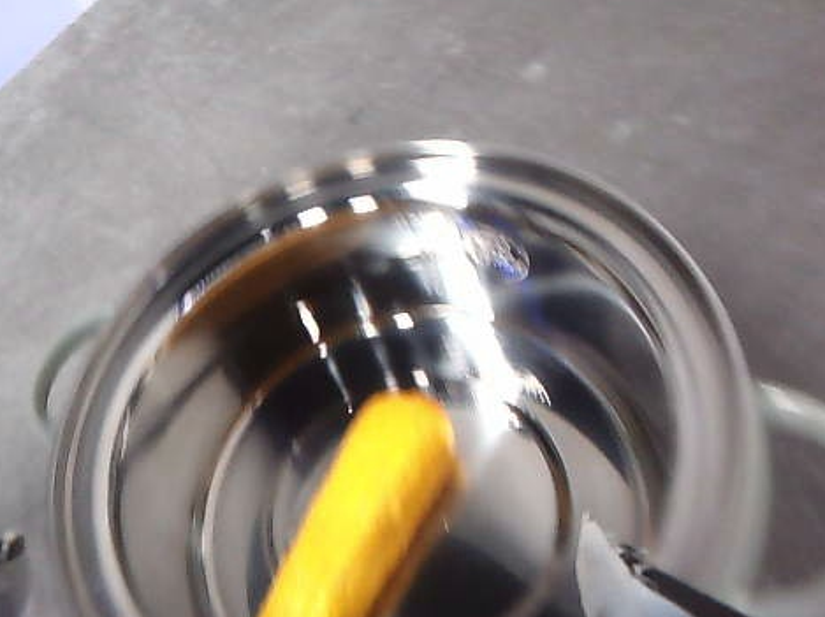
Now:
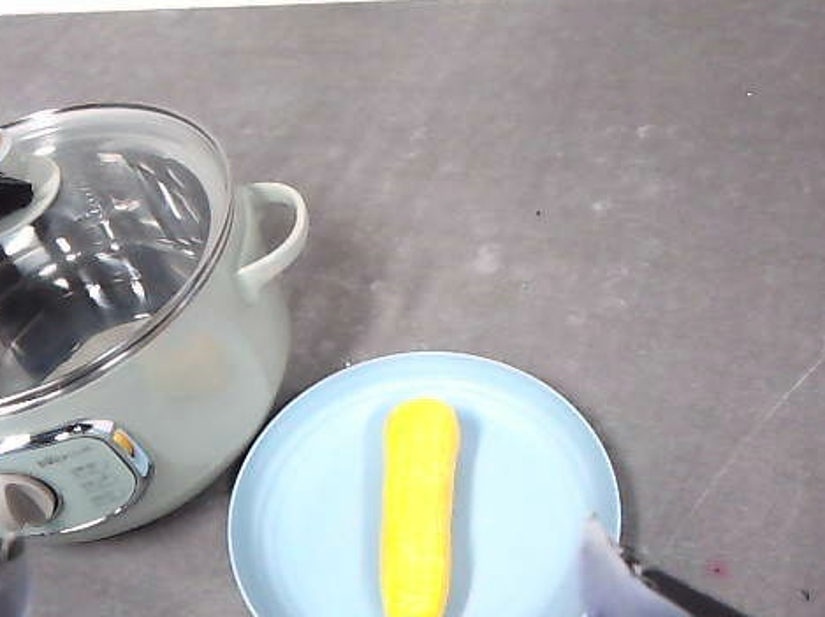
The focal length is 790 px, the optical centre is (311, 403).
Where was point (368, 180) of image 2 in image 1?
out of view
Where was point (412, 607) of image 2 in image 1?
out of view
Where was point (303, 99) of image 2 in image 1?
[788, 84]
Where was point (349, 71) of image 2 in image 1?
out of view
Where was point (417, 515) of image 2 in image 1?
out of view
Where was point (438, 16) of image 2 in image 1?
out of view
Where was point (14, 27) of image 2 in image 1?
out of view
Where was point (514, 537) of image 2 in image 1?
out of view
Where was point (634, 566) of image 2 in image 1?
on the gripper
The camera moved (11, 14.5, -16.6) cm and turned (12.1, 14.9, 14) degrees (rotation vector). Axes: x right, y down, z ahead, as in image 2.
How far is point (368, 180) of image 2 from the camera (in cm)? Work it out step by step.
Match in image 1: out of view, so can't triangulate
Estimated depth ≈ 61.0 cm
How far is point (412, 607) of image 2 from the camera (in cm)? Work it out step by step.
Match in image 1: out of view, so can't triangulate
Estimated depth ≈ 36.7 cm
